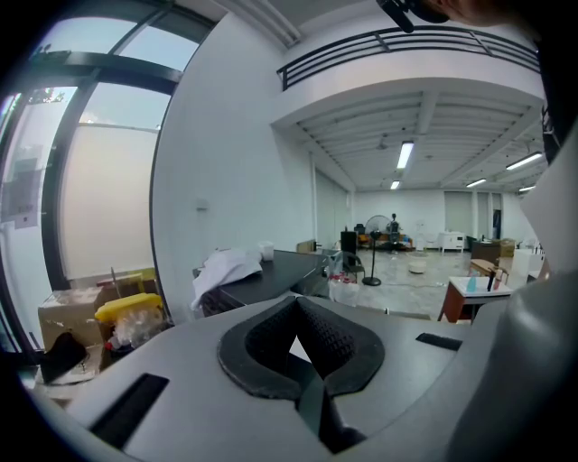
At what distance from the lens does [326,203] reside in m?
3.68

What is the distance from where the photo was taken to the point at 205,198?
102.6 cm

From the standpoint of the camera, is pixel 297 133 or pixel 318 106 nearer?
pixel 318 106

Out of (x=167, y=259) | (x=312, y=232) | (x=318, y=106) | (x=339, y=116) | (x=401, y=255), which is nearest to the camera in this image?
(x=167, y=259)

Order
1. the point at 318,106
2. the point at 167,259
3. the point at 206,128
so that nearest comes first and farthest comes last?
the point at 167,259 < the point at 206,128 < the point at 318,106

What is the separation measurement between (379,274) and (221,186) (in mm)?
3619

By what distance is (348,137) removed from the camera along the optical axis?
87.89 inches

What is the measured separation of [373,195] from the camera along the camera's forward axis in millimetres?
5165

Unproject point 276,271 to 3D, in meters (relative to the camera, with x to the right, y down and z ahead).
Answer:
(-0.075, 0.191, 0.616)

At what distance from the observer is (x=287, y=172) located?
1.93 meters

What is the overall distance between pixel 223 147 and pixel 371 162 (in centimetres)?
369.8

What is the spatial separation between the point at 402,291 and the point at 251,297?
2.97 m

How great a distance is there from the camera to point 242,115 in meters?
1.23

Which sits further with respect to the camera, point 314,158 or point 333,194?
point 333,194

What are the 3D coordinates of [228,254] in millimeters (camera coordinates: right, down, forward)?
(-293, 114, 589)

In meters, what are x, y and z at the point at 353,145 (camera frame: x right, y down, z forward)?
(1.293, -1.808, 2.517)

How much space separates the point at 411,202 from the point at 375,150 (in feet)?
11.29

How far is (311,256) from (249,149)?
4.357 ft

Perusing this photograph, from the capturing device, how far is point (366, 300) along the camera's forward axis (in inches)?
79.09

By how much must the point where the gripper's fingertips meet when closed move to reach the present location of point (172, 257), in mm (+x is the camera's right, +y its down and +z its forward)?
(-903, 151, 701)

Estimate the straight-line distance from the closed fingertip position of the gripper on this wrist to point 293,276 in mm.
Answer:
461

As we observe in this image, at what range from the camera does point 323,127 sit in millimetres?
1988

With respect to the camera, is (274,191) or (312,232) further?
(312,232)

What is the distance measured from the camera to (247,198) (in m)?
1.38

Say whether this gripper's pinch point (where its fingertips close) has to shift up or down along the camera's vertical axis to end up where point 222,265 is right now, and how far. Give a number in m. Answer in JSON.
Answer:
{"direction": "down", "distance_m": 0.088}

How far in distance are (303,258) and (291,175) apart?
1.57m

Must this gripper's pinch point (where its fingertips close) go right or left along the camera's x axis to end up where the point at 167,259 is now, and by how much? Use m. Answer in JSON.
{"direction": "left", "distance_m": 0.924}
